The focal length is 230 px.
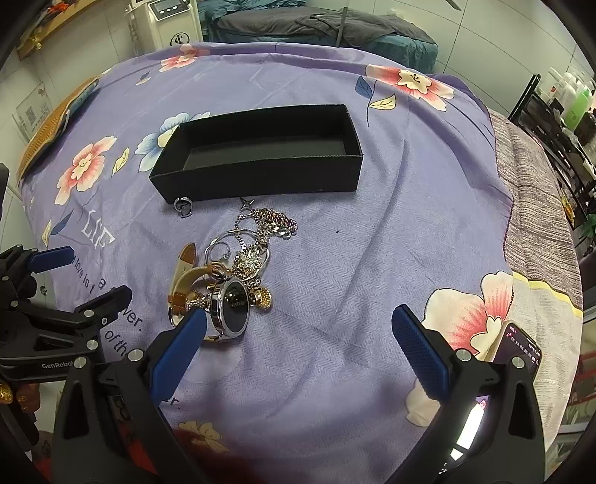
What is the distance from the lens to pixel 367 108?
0.27 metres

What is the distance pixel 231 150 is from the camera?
244 millimetres

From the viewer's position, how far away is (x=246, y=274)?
0.17 m

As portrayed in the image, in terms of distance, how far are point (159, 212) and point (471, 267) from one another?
0.998ft

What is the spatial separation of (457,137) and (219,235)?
30.7 centimetres

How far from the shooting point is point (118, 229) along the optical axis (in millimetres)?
197

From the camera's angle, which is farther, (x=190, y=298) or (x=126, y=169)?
(x=126, y=169)

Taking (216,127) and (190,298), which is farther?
(216,127)

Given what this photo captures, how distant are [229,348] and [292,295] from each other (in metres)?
0.06

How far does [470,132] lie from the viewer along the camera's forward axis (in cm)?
24.4

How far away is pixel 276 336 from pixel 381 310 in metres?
0.07

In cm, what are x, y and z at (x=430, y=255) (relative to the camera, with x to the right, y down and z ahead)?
(10.8, 1.2, 16.3)

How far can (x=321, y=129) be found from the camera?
0.24 m

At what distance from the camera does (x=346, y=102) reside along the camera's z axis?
0.931 feet

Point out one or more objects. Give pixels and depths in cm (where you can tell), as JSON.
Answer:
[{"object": "watch", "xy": [231, 309], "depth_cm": 13.7}, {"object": "black box", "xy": [257, 182], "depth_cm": 19.4}, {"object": "small silver ring", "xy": [183, 206]}, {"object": "phone", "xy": [518, 344]}]

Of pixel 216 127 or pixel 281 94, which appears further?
pixel 281 94

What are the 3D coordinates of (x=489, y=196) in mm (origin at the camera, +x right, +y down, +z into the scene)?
(237, -55, 205)

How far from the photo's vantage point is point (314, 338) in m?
0.14
